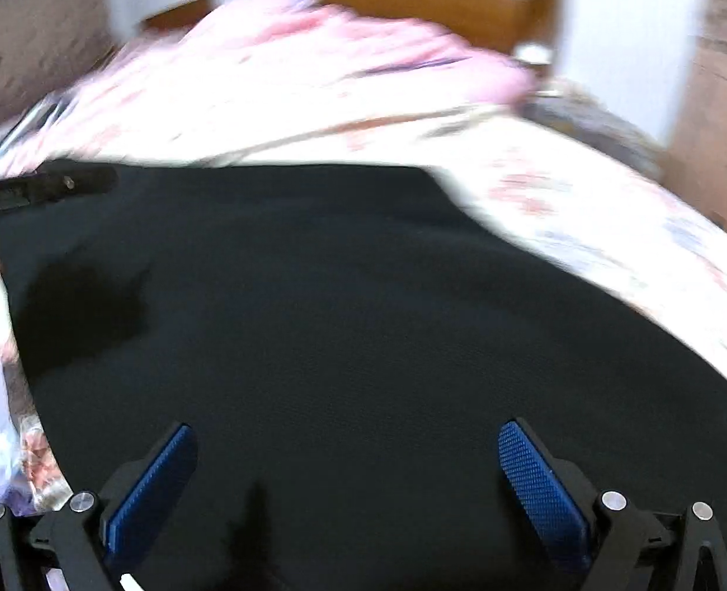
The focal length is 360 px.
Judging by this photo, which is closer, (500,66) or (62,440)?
(62,440)

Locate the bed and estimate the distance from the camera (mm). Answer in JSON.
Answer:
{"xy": [611, 216], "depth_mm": 269}

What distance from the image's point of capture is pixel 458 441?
5.46 inches

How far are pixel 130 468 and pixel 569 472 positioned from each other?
112 millimetres

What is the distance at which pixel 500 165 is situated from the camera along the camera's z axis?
1.033ft

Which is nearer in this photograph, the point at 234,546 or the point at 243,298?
the point at 234,546

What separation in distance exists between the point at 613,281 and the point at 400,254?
16.3 cm

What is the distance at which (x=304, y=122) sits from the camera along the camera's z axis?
0.38 meters

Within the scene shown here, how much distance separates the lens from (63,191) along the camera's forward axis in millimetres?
149

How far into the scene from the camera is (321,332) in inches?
6.86

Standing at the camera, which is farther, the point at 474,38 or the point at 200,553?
the point at 474,38

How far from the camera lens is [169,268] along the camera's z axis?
0.21m

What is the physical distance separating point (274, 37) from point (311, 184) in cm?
126.8

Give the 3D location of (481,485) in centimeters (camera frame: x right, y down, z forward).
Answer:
(4.8, 7.5, 12.7)

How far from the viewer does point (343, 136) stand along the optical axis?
35.3 cm

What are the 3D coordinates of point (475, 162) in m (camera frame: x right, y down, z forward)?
(0.105, -0.125, 0.316)

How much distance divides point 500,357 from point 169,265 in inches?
7.92

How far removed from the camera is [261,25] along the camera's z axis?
1099 mm

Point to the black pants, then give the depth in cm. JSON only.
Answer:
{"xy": [347, 346], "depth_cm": 16.9}
